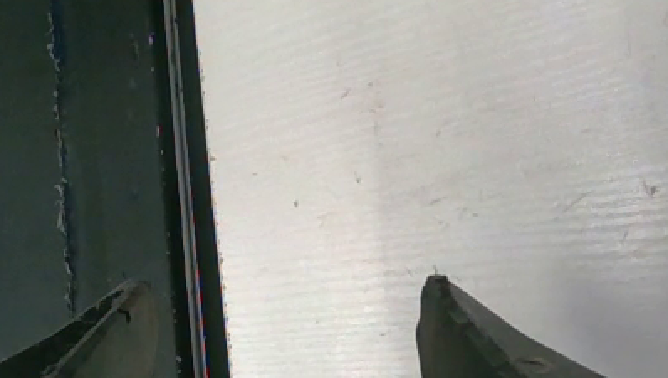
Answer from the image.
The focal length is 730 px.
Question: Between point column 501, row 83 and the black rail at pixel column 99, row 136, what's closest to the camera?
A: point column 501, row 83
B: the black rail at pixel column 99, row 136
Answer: A: point column 501, row 83

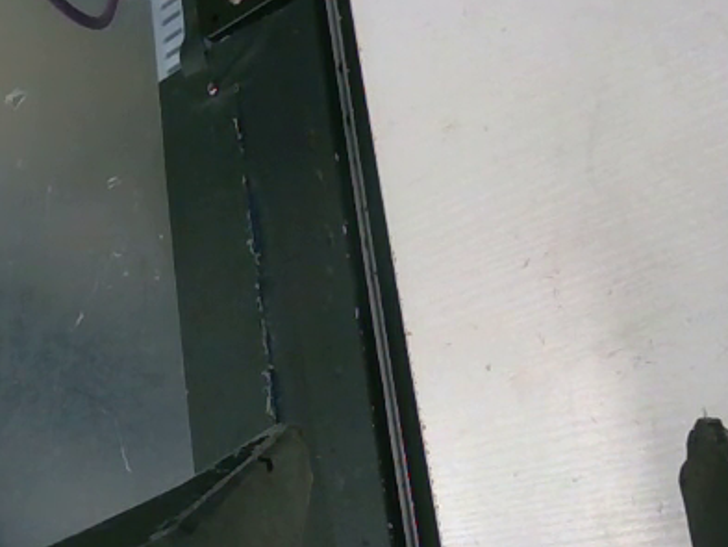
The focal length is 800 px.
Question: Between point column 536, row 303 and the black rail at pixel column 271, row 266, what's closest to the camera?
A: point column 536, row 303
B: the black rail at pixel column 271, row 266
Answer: A: point column 536, row 303

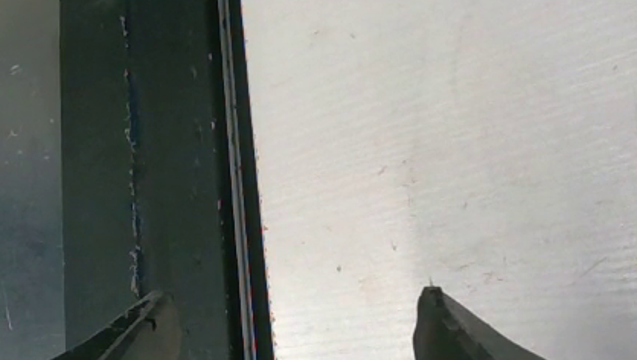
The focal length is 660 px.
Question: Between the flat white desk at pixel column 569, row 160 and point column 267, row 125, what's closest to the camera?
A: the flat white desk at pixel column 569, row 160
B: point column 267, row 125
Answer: A: the flat white desk at pixel column 569, row 160

